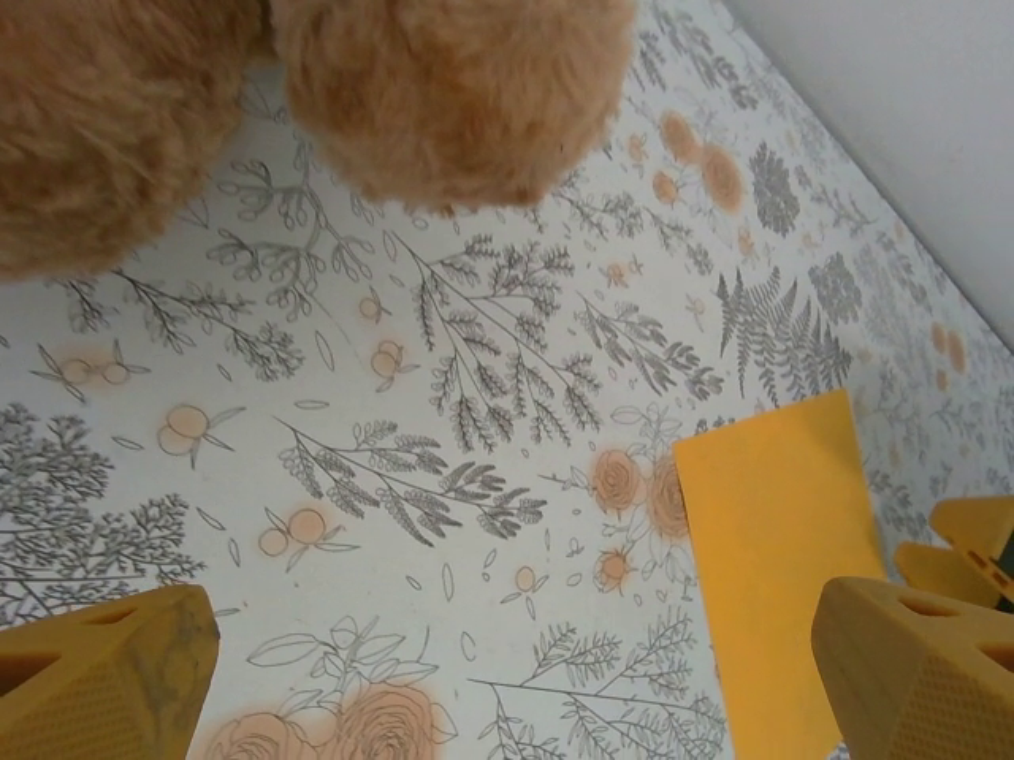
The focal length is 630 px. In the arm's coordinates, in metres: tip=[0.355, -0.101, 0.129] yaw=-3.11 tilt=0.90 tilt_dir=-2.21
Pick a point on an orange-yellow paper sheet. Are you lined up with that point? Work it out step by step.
Orange-yellow paper sheet: pixel (777, 497)
Spot straight below the gripper: (271, 566)
Gap right in the picture ≈ 0.283 m
Gap up in the picture ≈ 0.021 m
Picture right, in the arm's axes = (cos(yaw), sin(yaw)) = (cos(-3.11), sin(-3.11)) = (-1.000, -0.032)
Picture up, in the arm's axes = (-sin(yaw), cos(yaw)) = (0.032, -1.000)
Move = gap right × picture right + gap up × picture up = 0.283 × (-1.000, -0.032) + 0.021 × (0.032, -1.000) = (-0.282, -0.030) m
New position = tip + move = (0.355, -0.101) + (-0.282, -0.030) = (0.073, -0.131) m
Distance to move = √((-0.282)² + (-0.030)²) = 0.284 m
Lined up (within 0.02 m)? 0.284 ≥ 0.02, so no
